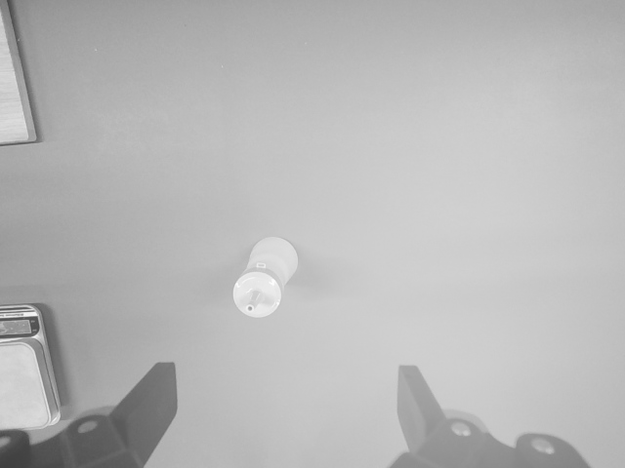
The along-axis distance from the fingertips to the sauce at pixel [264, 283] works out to 245 millimeters.
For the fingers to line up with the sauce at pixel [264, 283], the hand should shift 42 millimeters to the left.
